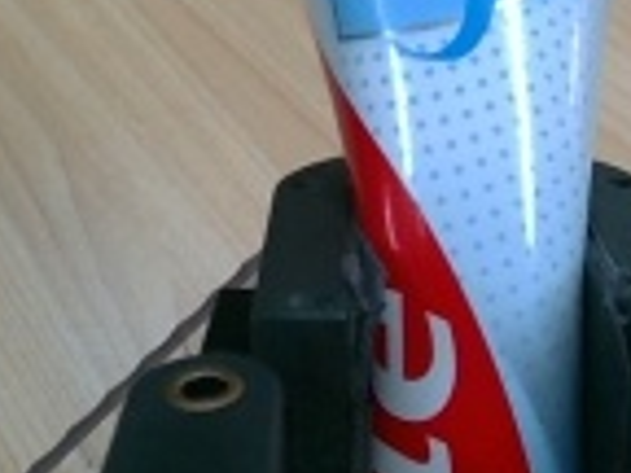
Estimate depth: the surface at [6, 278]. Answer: 26.2 centimetres
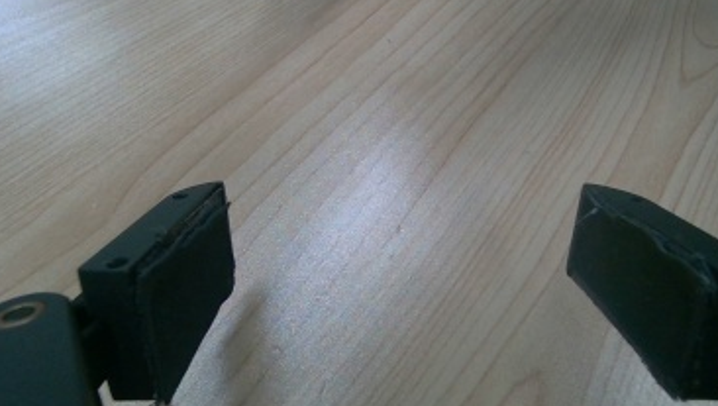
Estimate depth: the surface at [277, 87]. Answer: 15.8 centimetres
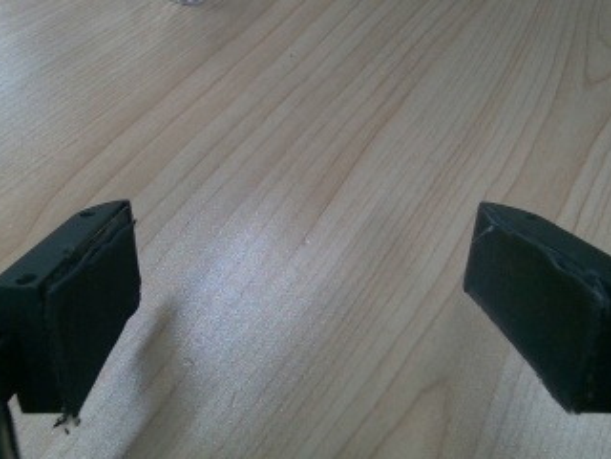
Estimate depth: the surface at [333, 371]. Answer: 11.3 centimetres
